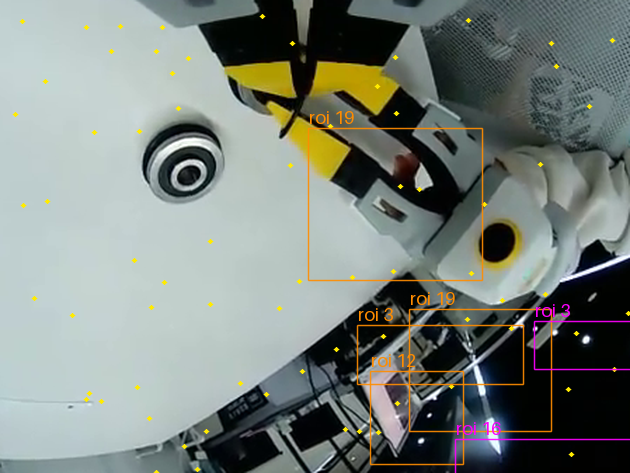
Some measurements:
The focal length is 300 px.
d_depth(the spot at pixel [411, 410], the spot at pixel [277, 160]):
636 mm
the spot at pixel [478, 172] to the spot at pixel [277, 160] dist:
131 mm
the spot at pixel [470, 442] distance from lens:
611 mm
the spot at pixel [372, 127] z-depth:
220 mm
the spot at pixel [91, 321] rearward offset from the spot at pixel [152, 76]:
85 mm
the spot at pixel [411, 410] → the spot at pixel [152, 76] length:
1049 mm
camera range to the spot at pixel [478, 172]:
161 mm
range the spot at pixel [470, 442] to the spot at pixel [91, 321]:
919 mm
